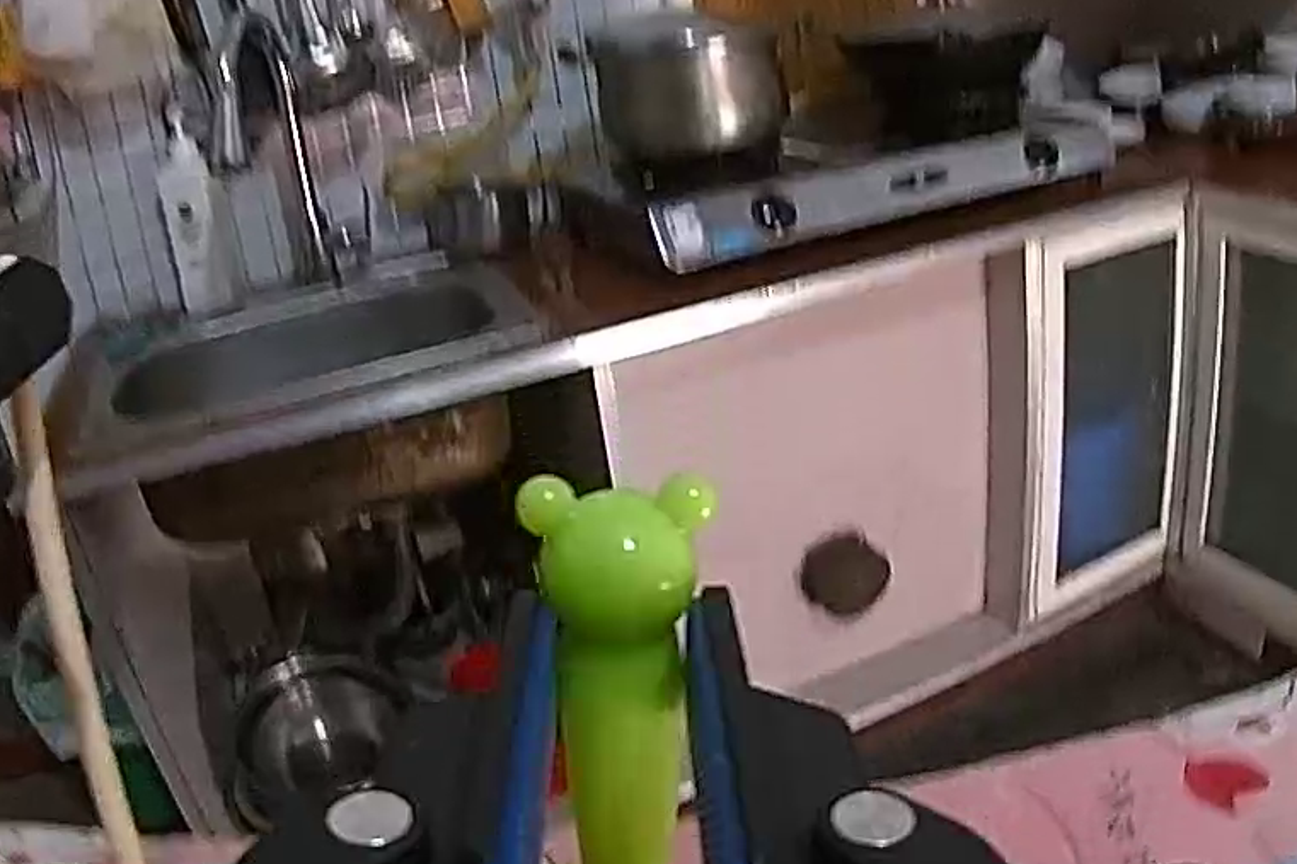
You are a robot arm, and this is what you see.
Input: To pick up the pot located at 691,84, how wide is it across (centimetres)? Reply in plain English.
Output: The pot located at 691,84 is roughly 23.3 cm across.
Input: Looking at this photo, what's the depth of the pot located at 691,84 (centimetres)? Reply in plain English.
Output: From the lens, the pot located at 691,84 is about 123.5 cm away.
